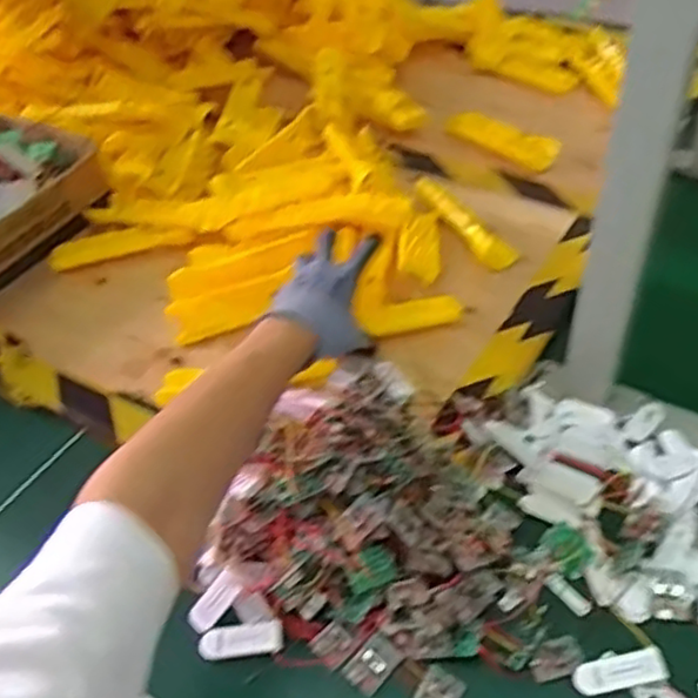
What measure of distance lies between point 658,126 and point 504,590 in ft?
1.13

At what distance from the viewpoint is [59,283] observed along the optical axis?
0.82 metres

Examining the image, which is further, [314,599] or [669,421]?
[669,421]

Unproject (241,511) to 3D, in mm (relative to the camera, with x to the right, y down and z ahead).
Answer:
(-80, 121, 563)

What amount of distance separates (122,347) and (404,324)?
28.7 cm

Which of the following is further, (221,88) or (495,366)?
(221,88)

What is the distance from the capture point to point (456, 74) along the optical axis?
3.818 ft

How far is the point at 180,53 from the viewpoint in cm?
114.5

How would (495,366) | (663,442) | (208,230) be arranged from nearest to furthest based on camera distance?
(663,442)
(495,366)
(208,230)

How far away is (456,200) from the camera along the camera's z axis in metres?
0.84

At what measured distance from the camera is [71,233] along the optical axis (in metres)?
0.89

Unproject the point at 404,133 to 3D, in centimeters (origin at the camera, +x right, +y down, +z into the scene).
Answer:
(7.5, -28.8, 101.7)

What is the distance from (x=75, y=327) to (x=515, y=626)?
518 millimetres

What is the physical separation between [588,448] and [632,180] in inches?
9.52

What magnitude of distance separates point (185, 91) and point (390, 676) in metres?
0.83

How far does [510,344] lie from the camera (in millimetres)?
738

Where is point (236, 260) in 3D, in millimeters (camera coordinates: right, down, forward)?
(-119, -94, 802)

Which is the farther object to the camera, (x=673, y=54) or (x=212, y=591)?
(x=212, y=591)

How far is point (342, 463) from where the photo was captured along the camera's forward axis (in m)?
0.57

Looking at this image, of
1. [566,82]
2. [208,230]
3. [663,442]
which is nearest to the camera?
[663,442]

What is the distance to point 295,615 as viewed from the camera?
1.812 feet

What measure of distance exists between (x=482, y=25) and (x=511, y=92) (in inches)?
4.37

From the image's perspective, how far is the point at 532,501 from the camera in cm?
62.3
